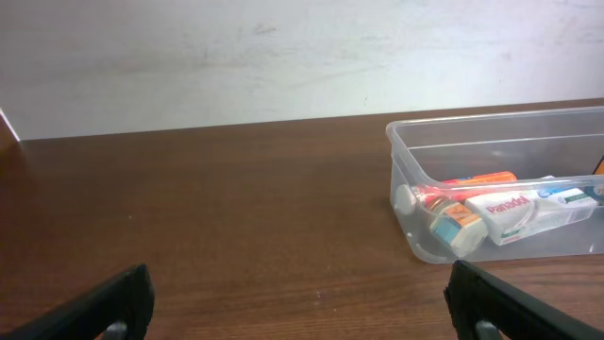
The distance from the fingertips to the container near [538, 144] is 389 mm.
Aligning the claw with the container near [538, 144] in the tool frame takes 279 mm to the right and 58 mm down.
